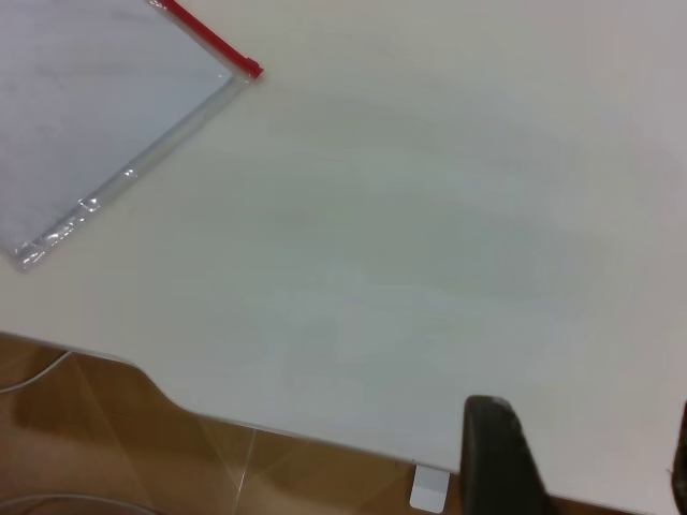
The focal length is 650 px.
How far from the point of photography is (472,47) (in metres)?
0.54

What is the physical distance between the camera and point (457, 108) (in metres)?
0.52

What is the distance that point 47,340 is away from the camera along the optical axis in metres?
0.46

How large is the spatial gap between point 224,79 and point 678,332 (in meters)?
0.39

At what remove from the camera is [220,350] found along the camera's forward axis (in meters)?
0.45

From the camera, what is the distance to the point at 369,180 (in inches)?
19.57

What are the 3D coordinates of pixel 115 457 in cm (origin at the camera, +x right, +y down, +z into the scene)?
(-42.7, 37.5, 126.7)

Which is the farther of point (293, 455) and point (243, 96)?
point (293, 455)

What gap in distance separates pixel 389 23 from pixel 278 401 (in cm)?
32.3

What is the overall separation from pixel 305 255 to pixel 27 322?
0.20 m

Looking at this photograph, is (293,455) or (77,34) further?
(293,455)

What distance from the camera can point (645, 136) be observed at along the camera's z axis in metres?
0.51

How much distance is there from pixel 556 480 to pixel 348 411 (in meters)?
0.14

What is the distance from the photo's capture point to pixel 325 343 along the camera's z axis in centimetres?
45.5

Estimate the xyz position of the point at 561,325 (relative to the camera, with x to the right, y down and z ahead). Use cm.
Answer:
(15.8, 4.4, 46.1)

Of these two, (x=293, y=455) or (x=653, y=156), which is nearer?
(x=653, y=156)

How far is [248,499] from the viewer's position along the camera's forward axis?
1.24 m

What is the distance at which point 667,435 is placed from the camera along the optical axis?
43.7 cm

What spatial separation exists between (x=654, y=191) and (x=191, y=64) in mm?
373

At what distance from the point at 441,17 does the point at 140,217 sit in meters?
0.30

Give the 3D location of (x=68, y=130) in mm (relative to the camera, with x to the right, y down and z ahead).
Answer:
(-208, -103, 509)
